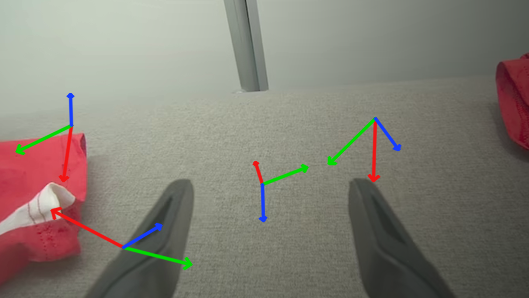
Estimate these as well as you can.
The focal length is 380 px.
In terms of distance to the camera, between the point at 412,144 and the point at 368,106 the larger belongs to the point at 368,106.
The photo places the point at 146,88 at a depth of eighty centimetres.
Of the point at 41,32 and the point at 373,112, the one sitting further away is the point at 41,32.
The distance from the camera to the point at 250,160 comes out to twenty-nine centimetres.
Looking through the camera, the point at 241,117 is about thirty-seven centimetres away.
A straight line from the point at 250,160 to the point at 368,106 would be fourteen centimetres long.
